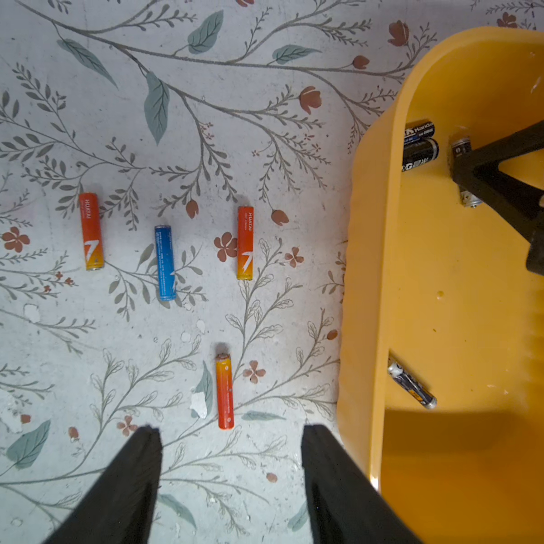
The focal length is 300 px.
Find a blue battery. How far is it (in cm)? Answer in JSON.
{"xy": [166, 262], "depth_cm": 18.7}
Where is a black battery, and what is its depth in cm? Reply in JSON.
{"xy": [460, 148], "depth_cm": 20.2}
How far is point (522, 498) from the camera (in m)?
0.19
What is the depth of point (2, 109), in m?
0.18
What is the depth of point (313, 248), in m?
0.20
